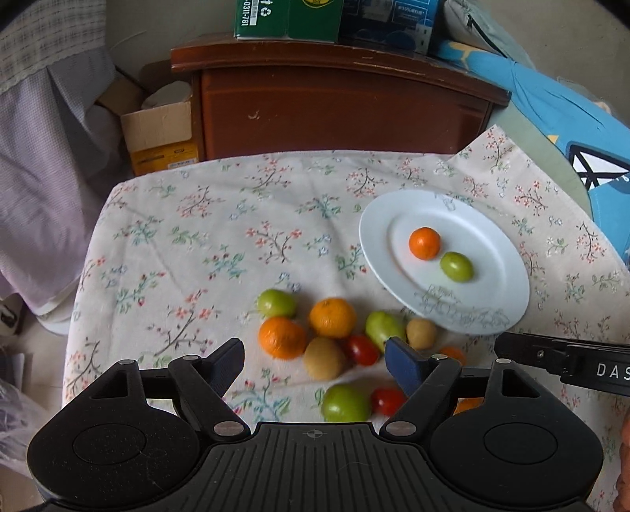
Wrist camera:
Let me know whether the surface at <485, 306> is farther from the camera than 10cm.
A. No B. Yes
B
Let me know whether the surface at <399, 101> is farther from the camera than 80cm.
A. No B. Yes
A
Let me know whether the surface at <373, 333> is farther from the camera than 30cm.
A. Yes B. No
B
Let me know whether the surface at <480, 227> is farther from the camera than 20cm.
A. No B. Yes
B
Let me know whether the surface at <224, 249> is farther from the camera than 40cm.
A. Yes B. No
B
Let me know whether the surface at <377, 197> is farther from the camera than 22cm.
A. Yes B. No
A
